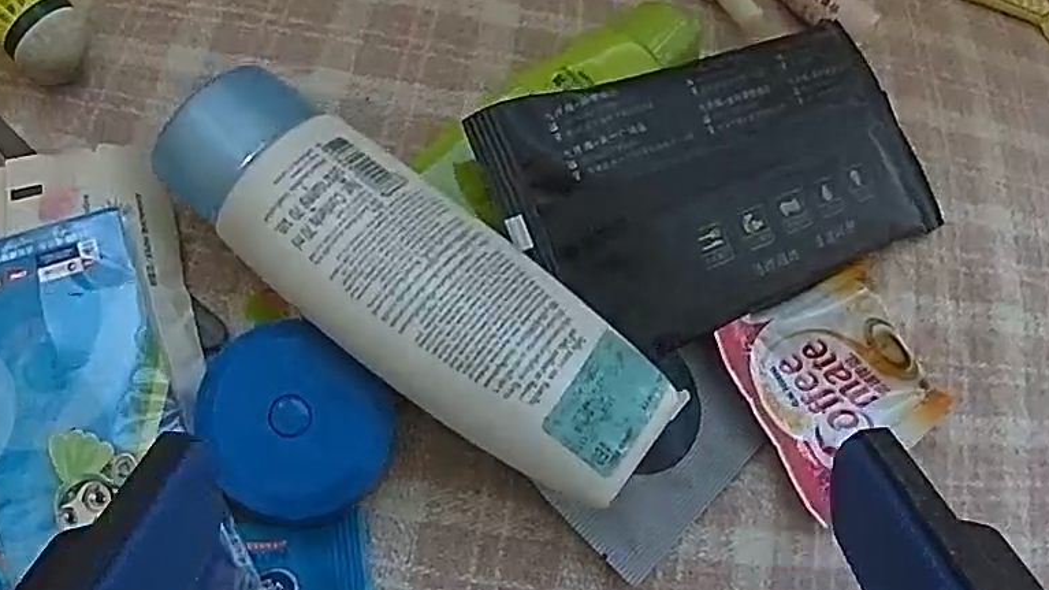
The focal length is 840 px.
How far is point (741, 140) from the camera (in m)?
0.241
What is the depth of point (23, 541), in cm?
16.2
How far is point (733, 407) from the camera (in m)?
0.227
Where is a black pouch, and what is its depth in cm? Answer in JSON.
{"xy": [703, 192], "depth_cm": 23.2}
